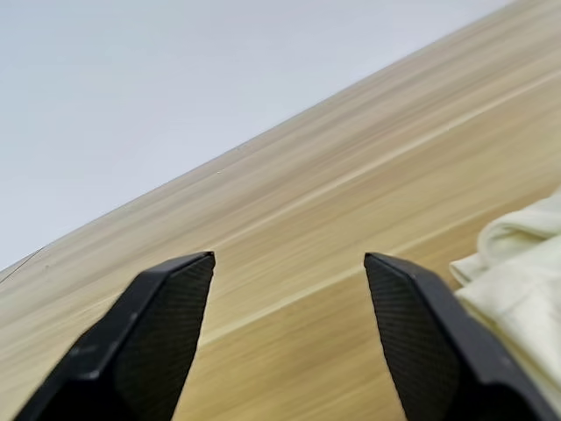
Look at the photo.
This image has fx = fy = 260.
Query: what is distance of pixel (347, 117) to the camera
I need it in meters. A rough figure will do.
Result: 0.39 meters
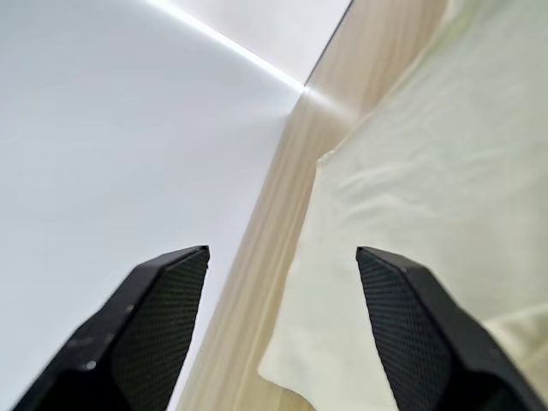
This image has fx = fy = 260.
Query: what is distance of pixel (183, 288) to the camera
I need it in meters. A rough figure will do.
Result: 0.08 meters
